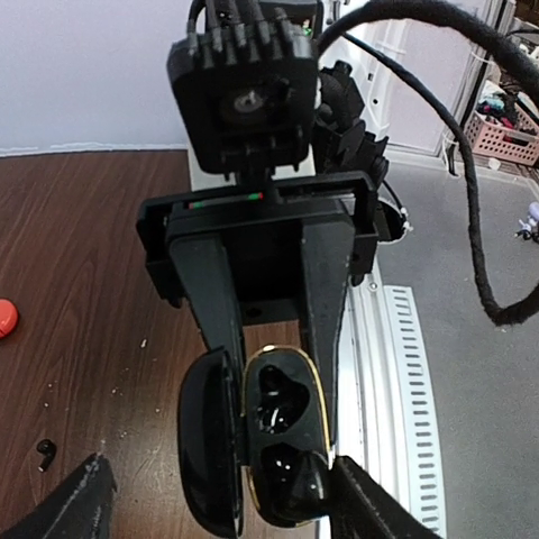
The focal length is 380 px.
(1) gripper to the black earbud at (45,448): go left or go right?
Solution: left
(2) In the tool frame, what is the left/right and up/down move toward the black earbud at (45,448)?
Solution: 16.8 cm left / 19.2 cm down
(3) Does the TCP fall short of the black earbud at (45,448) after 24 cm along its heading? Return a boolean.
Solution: false
